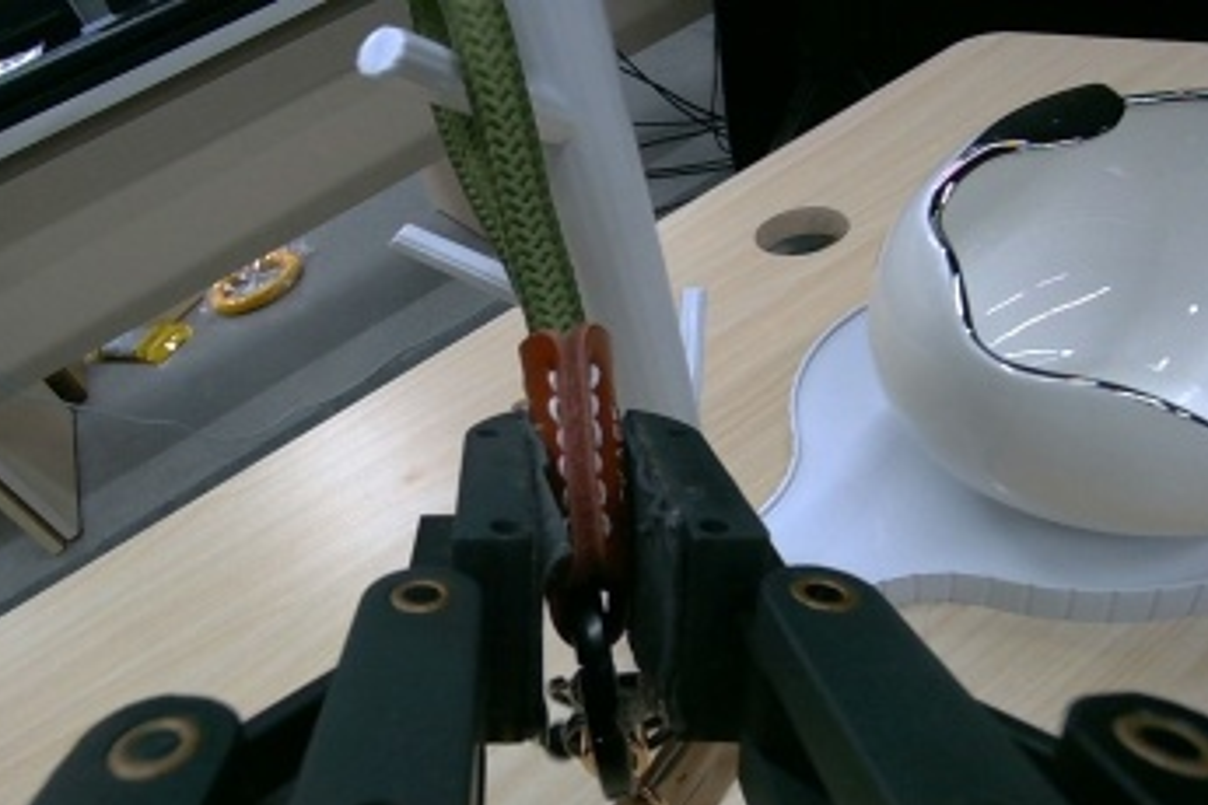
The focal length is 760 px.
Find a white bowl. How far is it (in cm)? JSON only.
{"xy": [1066, 299], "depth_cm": 26.2}
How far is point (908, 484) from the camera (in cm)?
26.4
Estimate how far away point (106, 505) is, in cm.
164.7
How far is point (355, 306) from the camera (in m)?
1.976
